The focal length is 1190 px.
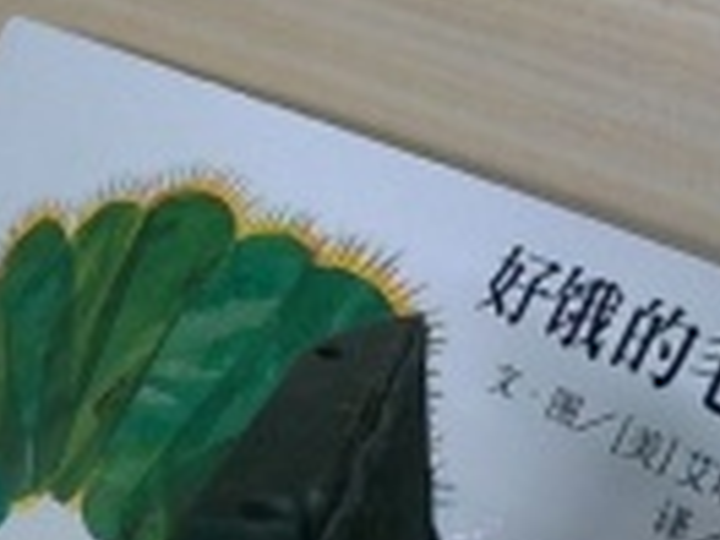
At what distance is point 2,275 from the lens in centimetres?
21.7

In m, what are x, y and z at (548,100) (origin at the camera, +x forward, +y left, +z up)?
(0.177, -0.029, 0.025)

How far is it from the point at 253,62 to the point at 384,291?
0.060m

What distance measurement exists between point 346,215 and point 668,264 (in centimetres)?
5.3

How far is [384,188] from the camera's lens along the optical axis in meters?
0.179

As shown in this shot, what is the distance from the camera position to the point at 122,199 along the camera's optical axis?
207mm

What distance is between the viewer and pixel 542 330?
0.154 meters

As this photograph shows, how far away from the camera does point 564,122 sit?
0.174 meters

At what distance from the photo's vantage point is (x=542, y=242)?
15.9 cm

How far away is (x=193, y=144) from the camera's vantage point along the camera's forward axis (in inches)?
7.97

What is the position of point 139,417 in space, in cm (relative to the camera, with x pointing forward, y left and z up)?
(19.1, 3.2, -2.3)

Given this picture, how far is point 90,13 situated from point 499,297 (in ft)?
0.385

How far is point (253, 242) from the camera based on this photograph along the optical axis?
0.187 metres

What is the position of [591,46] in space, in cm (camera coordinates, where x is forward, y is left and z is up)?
(17.6, -3.5, 3.3)

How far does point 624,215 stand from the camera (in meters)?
0.164
